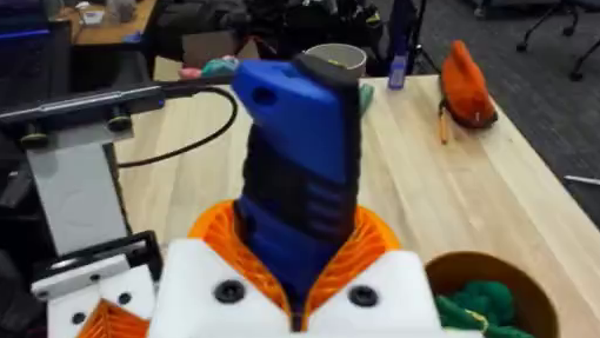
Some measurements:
Q1. How far is the bucket at pixel x=534, y=292 from me, looking through this camera?
A1. 0.45 m

Q2. Depth ordering question: the spot at x=114, y=37 in front of the spot at x=11, y=273 relative to the camera?
A2. no

Q3. When you look at this photo, can you tell me which of the two, the spot at x=184, y=40 or the spot at x=177, y=6, is positioned farther away from the camera that took it?
A3. the spot at x=177, y=6

Q4. Which is closer: the spot at x=140, y=193, the spot at x=413, y=45?
A4. the spot at x=140, y=193

Q5. From this vantage point, how far off is the spot at x=566, y=184?
A5. 2.06 m

